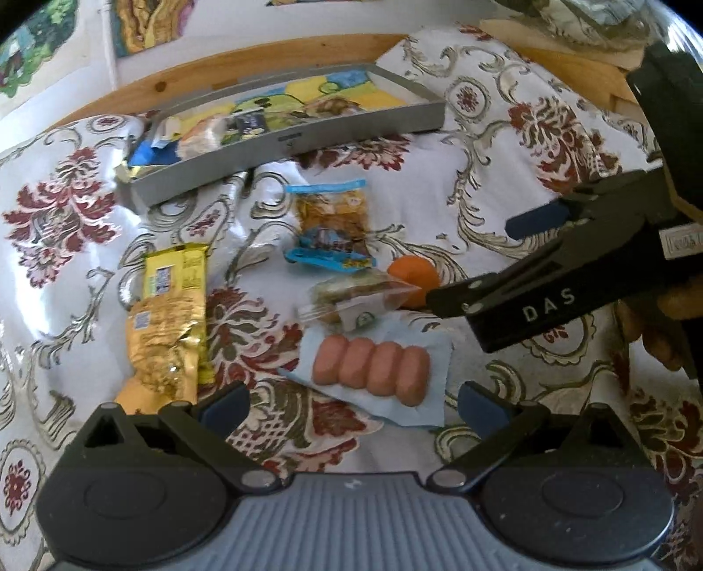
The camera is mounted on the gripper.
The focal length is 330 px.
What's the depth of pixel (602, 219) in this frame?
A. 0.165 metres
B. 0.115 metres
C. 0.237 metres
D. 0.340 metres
B
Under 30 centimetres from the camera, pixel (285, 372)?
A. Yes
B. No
A
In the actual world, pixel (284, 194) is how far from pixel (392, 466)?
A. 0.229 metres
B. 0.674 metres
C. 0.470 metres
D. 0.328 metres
A
